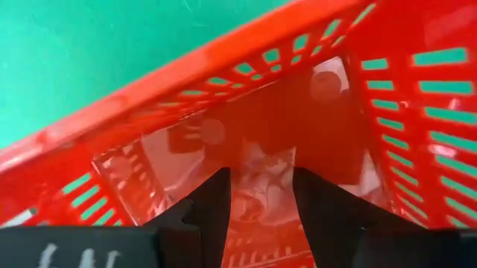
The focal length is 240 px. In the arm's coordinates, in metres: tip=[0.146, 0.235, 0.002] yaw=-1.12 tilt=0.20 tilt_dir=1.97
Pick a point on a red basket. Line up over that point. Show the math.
Red basket: pixel (313, 112)
Spot straight below the gripper: (264, 168)
Gap right in the image ≈ 0.020 m
Gap up in the image ≈ 0.028 m
Image right, in the arm's axes = (cos(yaw), sin(yaw)) = (cos(-1.12), sin(-1.12)) = (0.436, -0.900)
Image up, in the arm's axes = (-sin(yaw), cos(yaw)) = (0.900, 0.436)
Move = gap right × image right + gap up × image up = 0.020 × (0.436, -0.900) + 0.028 × (0.900, 0.436) = (0.034, -0.006) m
Target = tip + move = (0.146, 0.235) + (0.034, -0.006) = (0.180, 0.229) m
Distance to move = √(0.034² + (-0.006)²) = 0.035 m
Lined up before moving (within 0.02 m)? 0.035 ≥ 0.02, so no
